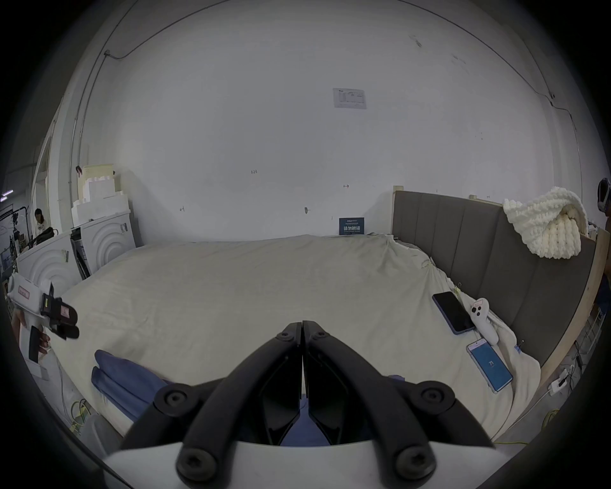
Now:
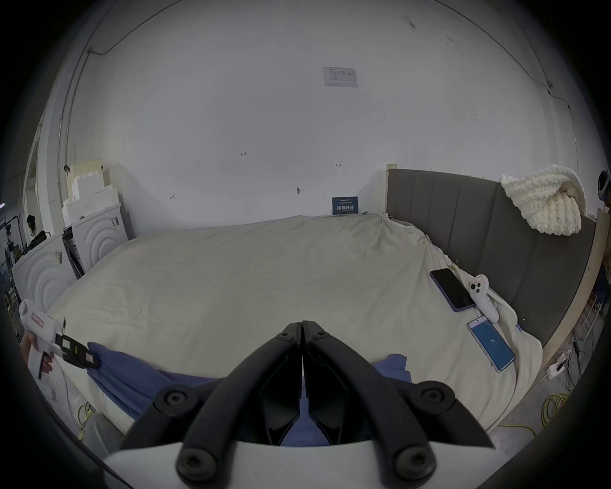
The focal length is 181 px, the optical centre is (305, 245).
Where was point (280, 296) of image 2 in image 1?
[286, 315]
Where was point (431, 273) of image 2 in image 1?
[434, 296]
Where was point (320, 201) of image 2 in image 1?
[328, 220]
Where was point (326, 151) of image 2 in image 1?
[334, 172]
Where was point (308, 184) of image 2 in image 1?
[315, 204]
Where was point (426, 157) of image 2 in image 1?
[432, 178]
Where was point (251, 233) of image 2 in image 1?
[258, 251]
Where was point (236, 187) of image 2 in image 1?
[245, 204]
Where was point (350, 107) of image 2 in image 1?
[359, 128]
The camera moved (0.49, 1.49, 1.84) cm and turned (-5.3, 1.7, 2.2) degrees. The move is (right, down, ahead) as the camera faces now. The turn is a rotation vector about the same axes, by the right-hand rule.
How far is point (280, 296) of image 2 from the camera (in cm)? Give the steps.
Same point in image 1: (286, 315)
Lens distortion: small
Corrected for the turn = (286, 315) rotated by (5.3, -1.7, -2.2) degrees = (284, 297)
Disparity in x = 284 - 280 = 4 px, too small to triangulate
Depth ≈ 46.2 cm
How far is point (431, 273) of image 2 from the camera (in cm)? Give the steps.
Same point in image 1: (434, 296)
Lens distortion: too large to triangulate
Depth ≈ 45.6 cm
